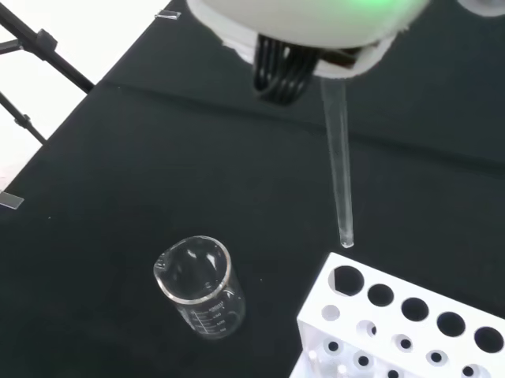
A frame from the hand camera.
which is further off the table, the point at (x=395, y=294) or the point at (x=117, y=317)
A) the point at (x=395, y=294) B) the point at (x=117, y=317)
A) the point at (x=395, y=294)
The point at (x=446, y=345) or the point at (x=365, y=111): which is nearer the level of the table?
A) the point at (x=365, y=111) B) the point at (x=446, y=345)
A) the point at (x=365, y=111)
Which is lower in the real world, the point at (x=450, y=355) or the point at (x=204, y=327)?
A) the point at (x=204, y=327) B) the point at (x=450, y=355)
A) the point at (x=204, y=327)
